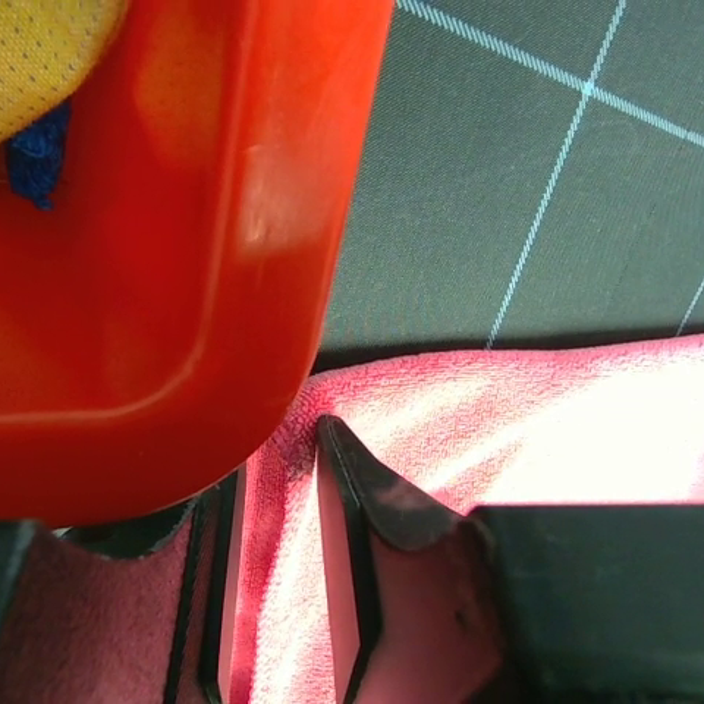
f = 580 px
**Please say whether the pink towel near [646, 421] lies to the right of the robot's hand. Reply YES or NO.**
YES

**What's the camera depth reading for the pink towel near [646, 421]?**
roughly 24.0 cm

